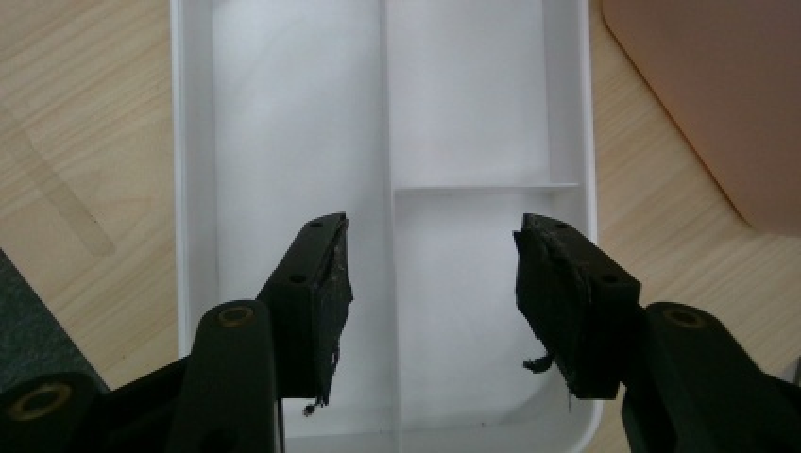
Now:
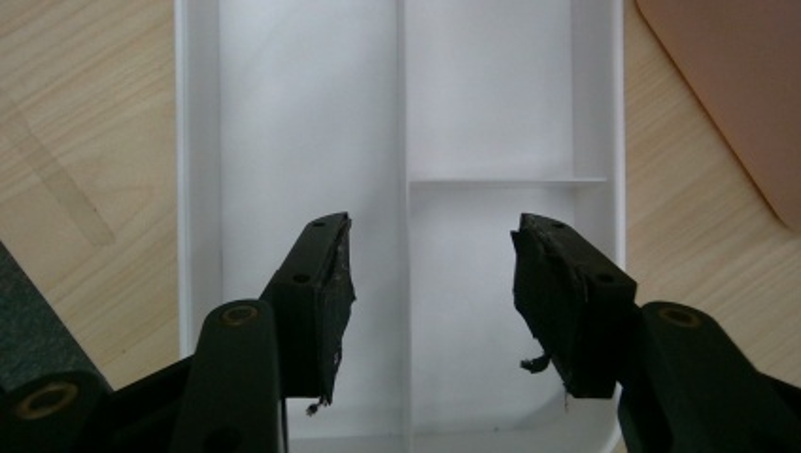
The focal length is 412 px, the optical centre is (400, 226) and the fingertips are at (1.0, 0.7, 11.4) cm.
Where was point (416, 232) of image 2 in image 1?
[402, 237]
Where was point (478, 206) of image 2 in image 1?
[462, 212]
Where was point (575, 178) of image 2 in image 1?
[551, 183]
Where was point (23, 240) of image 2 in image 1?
[26, 252]
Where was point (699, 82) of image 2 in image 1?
[664, 92]
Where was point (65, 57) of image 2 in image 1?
[66, 77]
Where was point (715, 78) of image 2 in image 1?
[677, 88]
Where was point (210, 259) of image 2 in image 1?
[207, 263]
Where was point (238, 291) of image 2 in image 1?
[235, 294]
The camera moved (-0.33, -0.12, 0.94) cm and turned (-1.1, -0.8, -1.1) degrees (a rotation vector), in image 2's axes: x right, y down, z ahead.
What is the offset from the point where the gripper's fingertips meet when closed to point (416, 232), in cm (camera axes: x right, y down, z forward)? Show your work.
Same point in image 1: (402, 237)
Lens distortion: small
Without the rotation = (402, 237) rotated by (1.1, 0.8, 1.1) degrees = (408, 229)
Disparity in x = 408 - 416 = -8 px, too small to triangulate
Estimated depth ≈ 17.2 cm
Right of the camera = (x - centre x) * depth / focal length = (416 - 400) * 17.2 / 412 = 0.7 cm
Down from the camera = (y - centre y) * depth / focal length = (232 - 226) * 17.2 / 412 = 0.3 cm
From the fingertips = (right, down, depth) - fingertips = (0.7, 0.3, 17.2) - (1.0, 0.7, 11.4) = (-0.3, -0.4, 5.8) cm
If I closed now, would that point be between the fingertips? no
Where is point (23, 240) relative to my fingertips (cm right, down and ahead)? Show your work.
Same point in image 1: (26, 252)
Lens distortion: small
Without the rotation = (26, 252) rotated by (1.1, 0.8, 1.1) degrees = (36, 237)
Disparity in x = 36 - 23 = 13 px
Pixels from centre = 36 - 400 = -364 px
Depth = (focal length * move right - pixels from centre * move ahead) / disparity = (412 * (-0.33) - (-364) * 0.94) / 13 = (-135.96 - (-342.16)) / 13 = 206.2 / 13 = 15.9 cm
Right of the camera = (x - centre x) * depth / focal length = (23 - 400) * 15.9 / 412 = -14.5 cm
Down from the camera = (y - centre y) * depth / focal length = (240 - 226) * 15.9 / 412 = 0.5 cm
From the fingertips = (right, down, depth) - fingertips = (-14.5, 0.5, 15.9) - (1.0, 0.7, 11.4) = (-15.5, -0.2, 4.5) cm
If I closed now, would that point be between the fingertips? no
